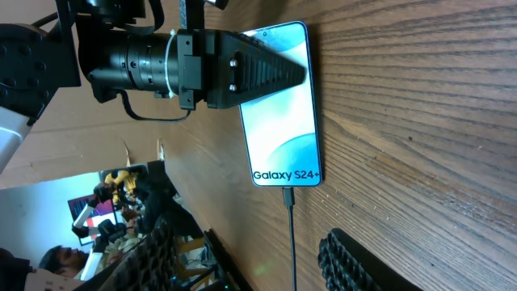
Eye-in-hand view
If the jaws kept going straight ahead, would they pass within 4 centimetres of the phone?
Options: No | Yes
Yes
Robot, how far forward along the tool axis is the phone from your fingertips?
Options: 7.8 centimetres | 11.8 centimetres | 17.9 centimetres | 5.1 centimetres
17.9 centimetres
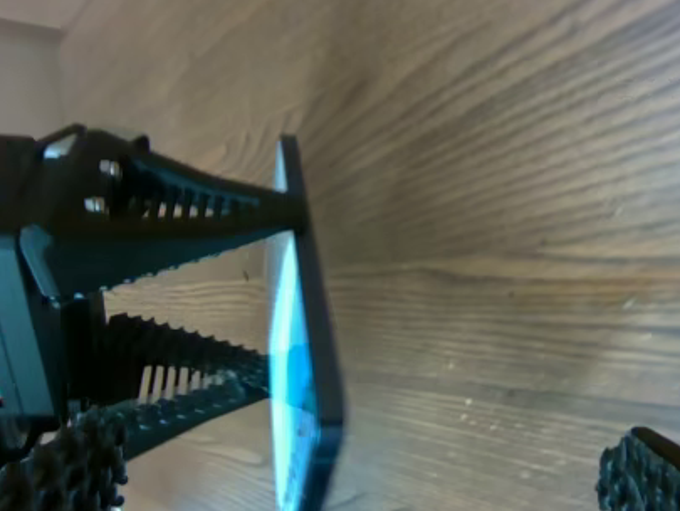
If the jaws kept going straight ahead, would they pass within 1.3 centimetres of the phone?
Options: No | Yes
No
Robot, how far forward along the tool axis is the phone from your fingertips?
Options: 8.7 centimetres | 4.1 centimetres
4.1 centimetres
